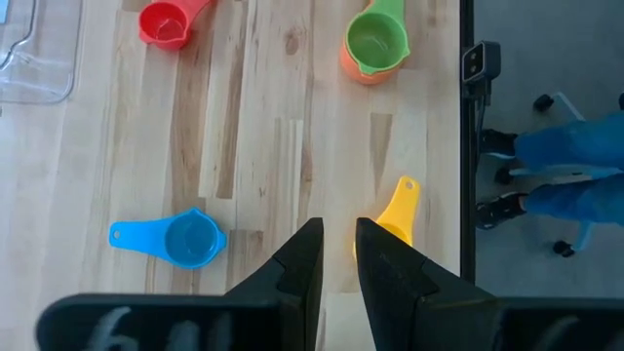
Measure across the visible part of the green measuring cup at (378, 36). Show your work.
Physical size ≈ 7.9 cm
Opposite edges: (345, 41), (407, 33)
Apparent size = sqrt((407 - 345)^2 + (41 - 33)^2) = 63 px
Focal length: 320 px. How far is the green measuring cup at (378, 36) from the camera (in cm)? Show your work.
Distance = focal length * physical size / apparent size = 320 * 7.9 / 63 = 40.1 cm
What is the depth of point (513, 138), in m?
1.268
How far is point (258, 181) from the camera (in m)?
0.421
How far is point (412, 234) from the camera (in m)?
0.433
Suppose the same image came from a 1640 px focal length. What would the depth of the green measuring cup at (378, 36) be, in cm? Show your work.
Distance = focal length * physical size / apparent size = 1640 * 7.9 / 63 = 205.7 cm
